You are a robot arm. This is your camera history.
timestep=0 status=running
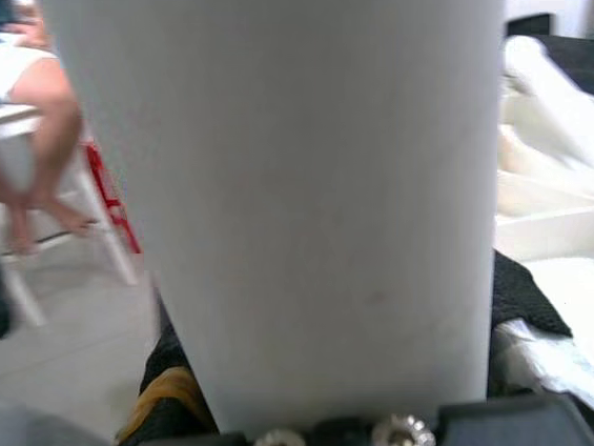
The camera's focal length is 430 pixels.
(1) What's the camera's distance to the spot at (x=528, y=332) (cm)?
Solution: about 6.6 centimeters
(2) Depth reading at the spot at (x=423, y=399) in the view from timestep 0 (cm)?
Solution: about 6.6 centimeters
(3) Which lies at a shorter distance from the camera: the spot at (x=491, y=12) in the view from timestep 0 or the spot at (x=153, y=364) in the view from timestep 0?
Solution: the spot at (x=491, y=12) in the view from timestep 0
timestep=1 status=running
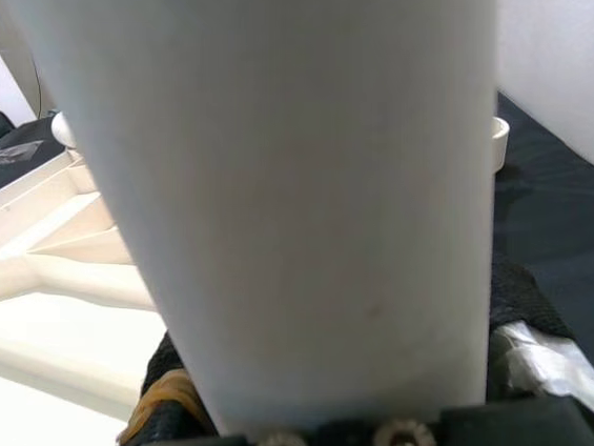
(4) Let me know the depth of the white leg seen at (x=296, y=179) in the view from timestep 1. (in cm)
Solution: about 4.8 centimeters
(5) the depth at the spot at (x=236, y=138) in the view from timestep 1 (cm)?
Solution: about 4.6 centimeters
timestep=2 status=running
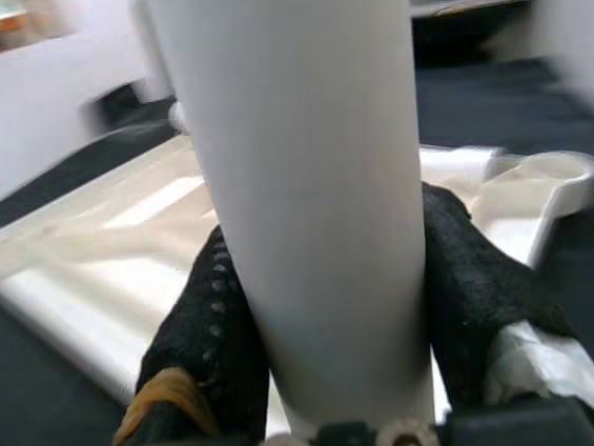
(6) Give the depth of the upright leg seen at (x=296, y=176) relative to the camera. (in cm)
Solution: about 5.5 centimeters
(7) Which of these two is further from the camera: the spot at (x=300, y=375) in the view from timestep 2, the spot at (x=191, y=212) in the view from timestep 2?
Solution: the spot at (x=191, y=212) in the view from timestep 2
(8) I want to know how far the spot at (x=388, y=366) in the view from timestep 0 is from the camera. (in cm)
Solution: about 6.1 centimeters
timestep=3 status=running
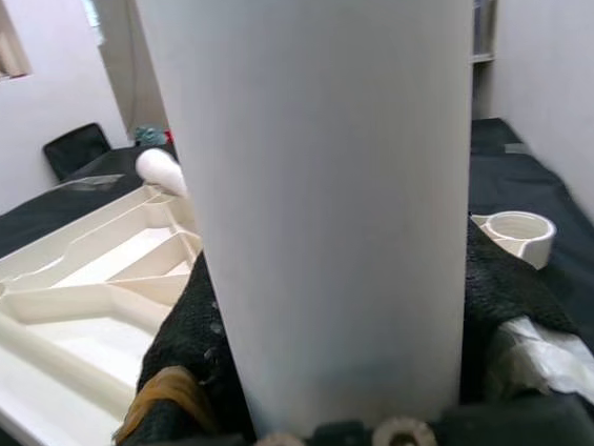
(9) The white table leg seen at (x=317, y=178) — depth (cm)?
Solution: about 5.6 centimeters
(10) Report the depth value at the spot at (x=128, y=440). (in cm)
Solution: about 6.6 centimeters
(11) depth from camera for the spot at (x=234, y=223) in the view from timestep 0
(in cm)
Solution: about 5.0 centimeters
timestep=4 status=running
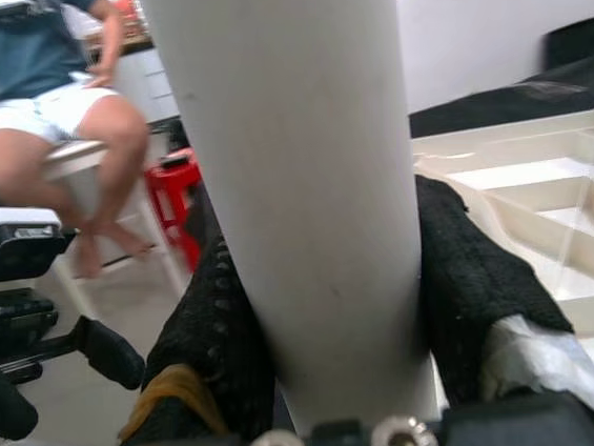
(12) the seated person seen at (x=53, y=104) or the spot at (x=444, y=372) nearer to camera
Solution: the spot at (x=444, y=372)
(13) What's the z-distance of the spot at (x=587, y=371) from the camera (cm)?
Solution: about 6.6 centimeters
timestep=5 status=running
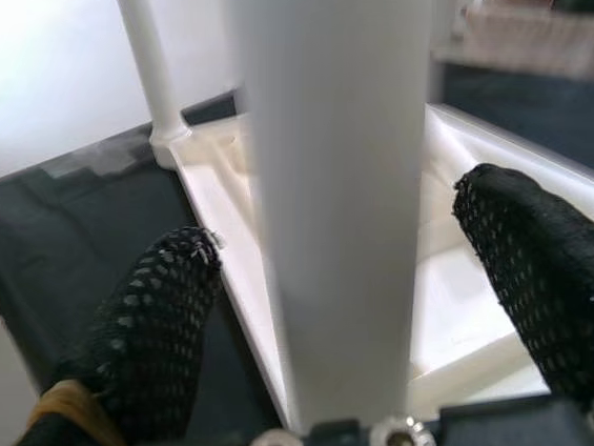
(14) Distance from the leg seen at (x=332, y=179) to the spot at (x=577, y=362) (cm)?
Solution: about 4.7 centimeters
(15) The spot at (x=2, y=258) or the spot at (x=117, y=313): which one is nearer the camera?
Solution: the spot at (x=117, y=313)
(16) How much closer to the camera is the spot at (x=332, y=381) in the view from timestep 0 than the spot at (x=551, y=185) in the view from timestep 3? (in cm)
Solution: 48.5 centimeters
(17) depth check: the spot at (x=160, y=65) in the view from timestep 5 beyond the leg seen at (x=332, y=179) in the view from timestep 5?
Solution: yes
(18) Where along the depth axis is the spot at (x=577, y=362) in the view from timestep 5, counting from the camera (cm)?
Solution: about 6.4 centimeters
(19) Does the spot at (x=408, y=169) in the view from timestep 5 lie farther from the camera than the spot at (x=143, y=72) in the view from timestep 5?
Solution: no
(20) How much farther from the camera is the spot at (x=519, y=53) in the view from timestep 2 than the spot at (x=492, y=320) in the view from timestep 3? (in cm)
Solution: 73.3 centimeters
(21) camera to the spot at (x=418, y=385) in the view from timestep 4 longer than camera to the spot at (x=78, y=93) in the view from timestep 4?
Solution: no
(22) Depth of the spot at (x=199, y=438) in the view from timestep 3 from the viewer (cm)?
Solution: about 6.2 centimeters
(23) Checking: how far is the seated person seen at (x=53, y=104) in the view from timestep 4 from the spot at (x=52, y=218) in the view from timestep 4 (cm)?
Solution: about 98.3 centimeters
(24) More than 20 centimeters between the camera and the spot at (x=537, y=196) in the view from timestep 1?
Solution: yes
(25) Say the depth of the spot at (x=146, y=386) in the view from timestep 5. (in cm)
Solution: about 6.5 centimeters
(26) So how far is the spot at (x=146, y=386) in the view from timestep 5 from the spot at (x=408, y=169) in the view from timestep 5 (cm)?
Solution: about 5.8 centimeters
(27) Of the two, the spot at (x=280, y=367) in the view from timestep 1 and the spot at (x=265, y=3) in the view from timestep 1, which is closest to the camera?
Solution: the spot at (x=265, y=3) in the view from timestep 1
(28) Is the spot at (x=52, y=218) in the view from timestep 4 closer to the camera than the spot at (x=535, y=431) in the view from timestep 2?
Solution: no
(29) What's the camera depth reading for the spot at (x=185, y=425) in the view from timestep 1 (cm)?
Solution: about 7.1 centimeters
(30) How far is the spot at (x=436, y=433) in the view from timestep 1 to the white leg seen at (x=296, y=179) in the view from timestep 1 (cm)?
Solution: about 4.2 centimeters
